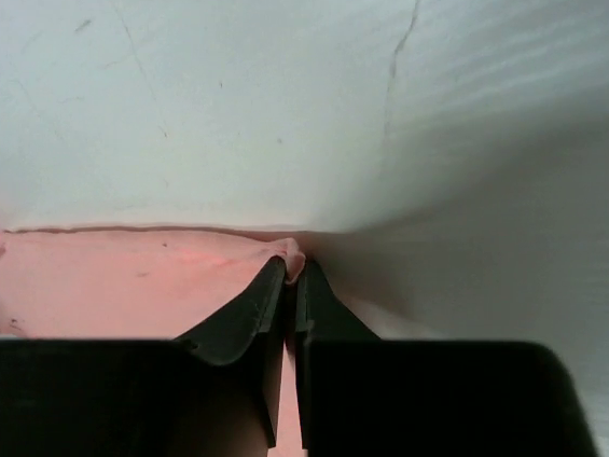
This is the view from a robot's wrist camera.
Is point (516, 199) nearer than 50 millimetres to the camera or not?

no

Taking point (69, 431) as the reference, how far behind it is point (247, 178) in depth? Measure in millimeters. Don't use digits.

one hundred fifteen millimetres

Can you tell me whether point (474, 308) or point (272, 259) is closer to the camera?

point (474, 308)

